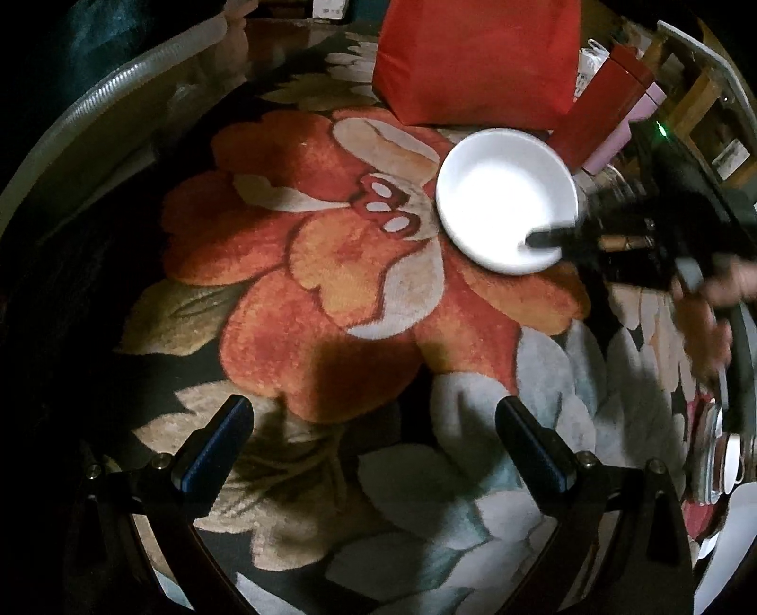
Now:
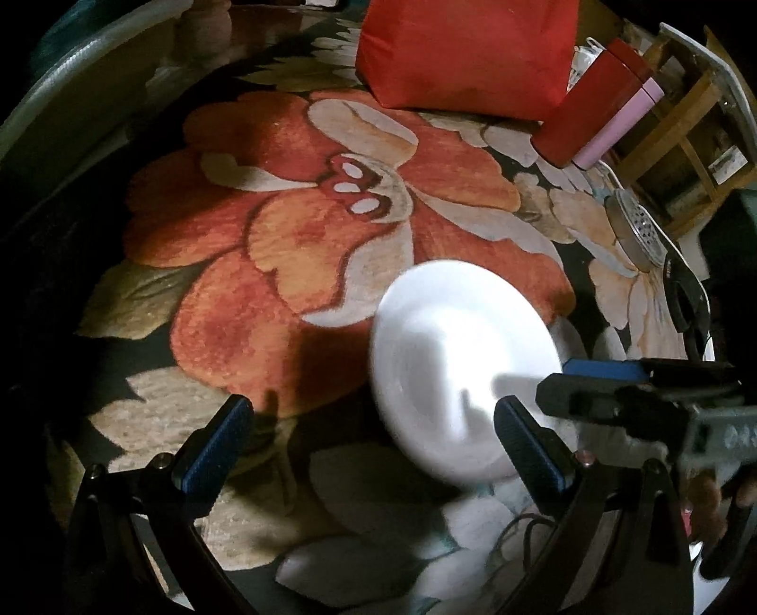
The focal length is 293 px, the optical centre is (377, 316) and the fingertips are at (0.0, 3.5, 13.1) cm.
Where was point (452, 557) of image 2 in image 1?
[485, 548]
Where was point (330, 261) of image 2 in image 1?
[370, 278]
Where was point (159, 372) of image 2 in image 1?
[209, 386]
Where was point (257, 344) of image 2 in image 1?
[306, 356]
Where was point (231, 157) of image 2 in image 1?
[263, 178]
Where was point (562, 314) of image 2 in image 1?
[579, 318]
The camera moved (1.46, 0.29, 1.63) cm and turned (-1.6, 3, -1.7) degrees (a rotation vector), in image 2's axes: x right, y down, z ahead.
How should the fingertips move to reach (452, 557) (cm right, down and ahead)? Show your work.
In image 1: (485, 548)
Lens distortion: too large to triangulate
Depth by eye ≈ 13.6 cm
Right of the camera ≈ 4.8 cm
Down from the camera ≈ 15.7 cm
Offset = (right, down, depth) - fingertips = (4.8, 15.7, 13.6) - (0.0, 3.5, 13.1) = (4.8, 12.2, 0.5) cm
Is that point where the fingertips would close? no
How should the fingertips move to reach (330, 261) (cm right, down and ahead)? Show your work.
In image 1: (370, 278)
Lens distortion: small
Without the rotation = (370, 278) rotated by (1.6, -3, 1.7) degrees = (356, 269)
Disparity in x = 356 - 330 = 26 px
Pixels from centre = 356 - 377 = -21 px
Depth = (focal length * move right - pixels from centre * move ahead) / disparity = (293 * 1.46 - (-21) * 1.63) / 26 = (427.78 - (-34.23)) / 26 = 462.01 / 26 = 17.8 cm
Right of the camera = (x - centre x) * depth / focal length = (330 - 377) * 17.8 / 293 = -2.9 cm
Down from the camera = (y - centre y) * depth / focal length = (261 - 316) * 17.8 / 293 = -3.3 cm
Offset = (right, down, depth) - fingertips = (-2.9, -3.3, 17.8) - (0.0, 3.5, 13.1) = (-2.9, -6.8, 4.7) cm
Is that point where the fingertips would close? no
